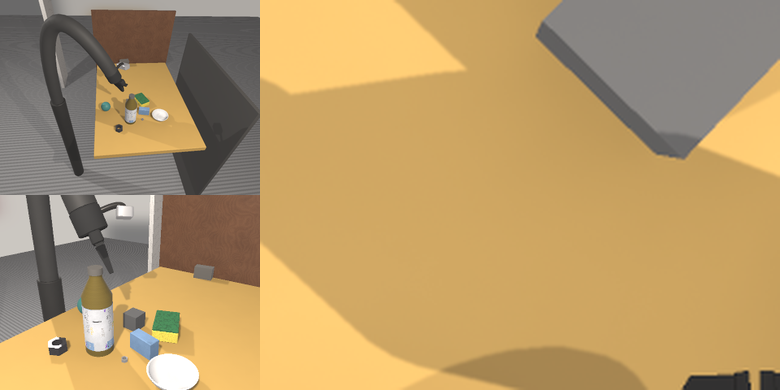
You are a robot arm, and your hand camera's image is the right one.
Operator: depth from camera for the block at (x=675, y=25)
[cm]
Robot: 22.3 centimetres
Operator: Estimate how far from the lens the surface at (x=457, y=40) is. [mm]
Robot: 263 millimetres
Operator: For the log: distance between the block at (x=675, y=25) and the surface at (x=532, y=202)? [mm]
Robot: 64 millimetres
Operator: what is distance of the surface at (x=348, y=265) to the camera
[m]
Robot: 0.266 metres
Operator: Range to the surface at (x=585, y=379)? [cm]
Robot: 27.0 centimetres
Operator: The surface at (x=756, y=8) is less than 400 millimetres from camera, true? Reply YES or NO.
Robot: YES
